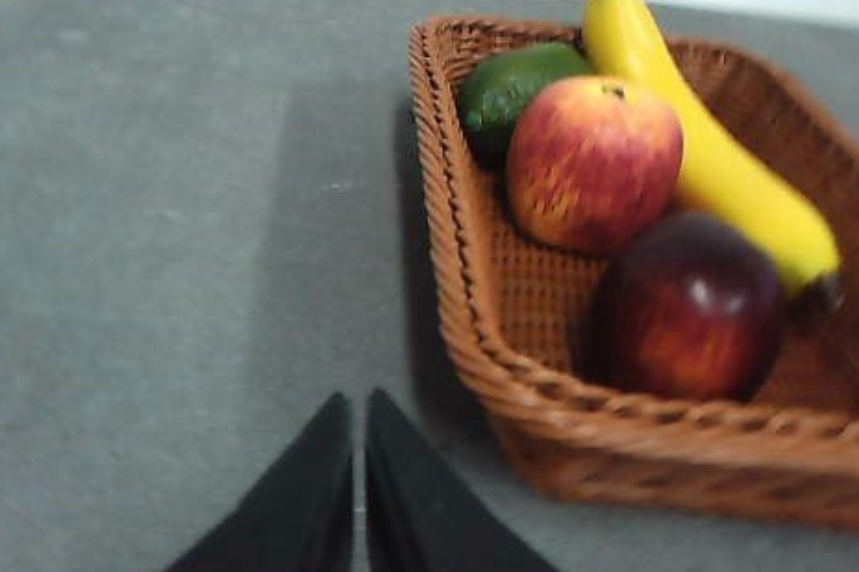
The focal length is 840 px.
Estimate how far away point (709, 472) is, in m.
0.240
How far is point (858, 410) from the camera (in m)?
0.304
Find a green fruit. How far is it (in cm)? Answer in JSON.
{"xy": [500, 87], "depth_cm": 38.7}
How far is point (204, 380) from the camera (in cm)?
28.7
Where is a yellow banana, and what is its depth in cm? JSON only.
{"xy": [726, 180], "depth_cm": 35.8}
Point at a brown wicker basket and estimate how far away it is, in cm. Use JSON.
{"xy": [834, 445], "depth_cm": 21.3}
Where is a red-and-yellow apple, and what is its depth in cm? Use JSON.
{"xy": [595, 156], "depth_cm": 32.5}
